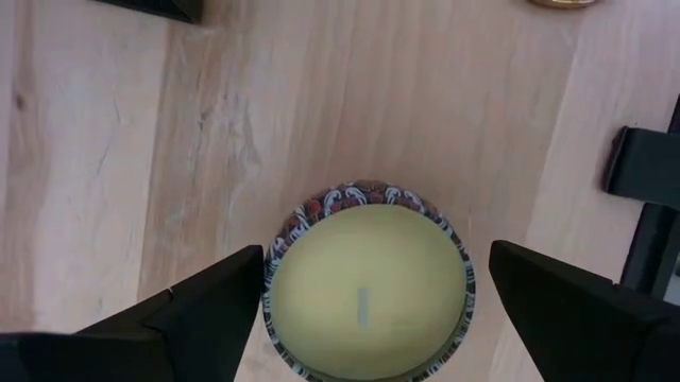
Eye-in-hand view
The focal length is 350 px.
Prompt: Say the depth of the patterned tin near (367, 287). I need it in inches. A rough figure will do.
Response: 4 inches

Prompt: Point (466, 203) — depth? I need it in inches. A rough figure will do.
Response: 5 inches

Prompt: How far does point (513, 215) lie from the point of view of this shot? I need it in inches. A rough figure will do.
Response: 5 inches

